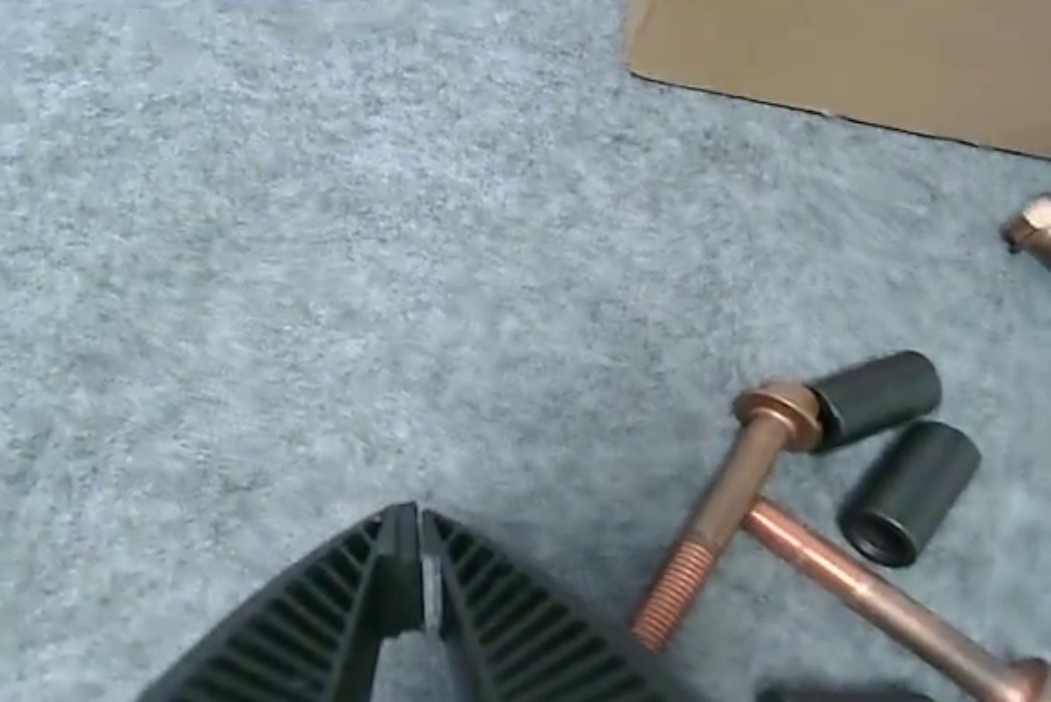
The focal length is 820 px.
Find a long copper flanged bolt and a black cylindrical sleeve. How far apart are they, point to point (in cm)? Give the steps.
Long copper flanged bolt: at (711, 525), depth ≈ 18.1 cm
Black cylindrical sleeve: at (906, 490), depth ≈ 18.7 cm
Offset in the image plane ≈ 4.7 cm
Depth offset = 18.7 - 18.1 = 0.6 cm
Straight-line distance = sqrt(offset in the image plane^2 + depth offset^2) = sqrt(4.7^2 + 0.6^2) = 4.7 cm
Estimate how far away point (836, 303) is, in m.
0.23
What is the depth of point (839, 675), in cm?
18.1
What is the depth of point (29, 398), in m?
0.18
